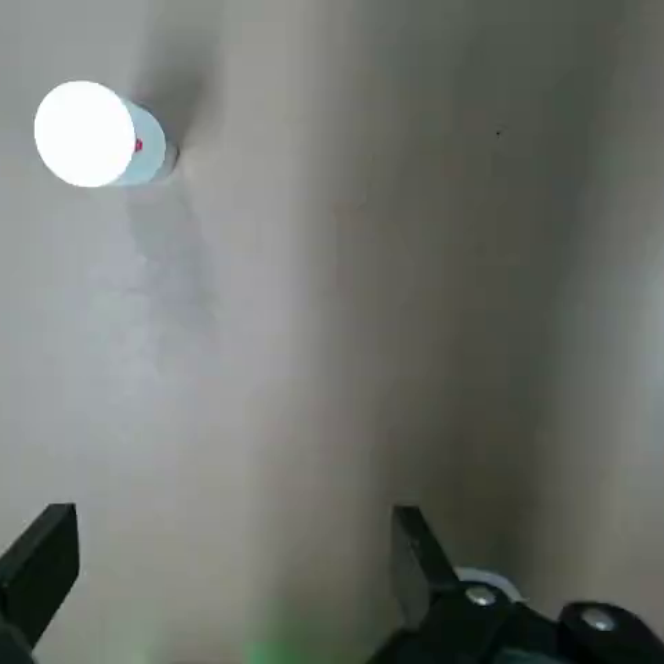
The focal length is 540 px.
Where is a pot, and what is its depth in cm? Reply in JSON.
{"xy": [91, 136], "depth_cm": 31.3}
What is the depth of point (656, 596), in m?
0.638
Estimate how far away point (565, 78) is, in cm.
47.2
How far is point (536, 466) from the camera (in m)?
0.584
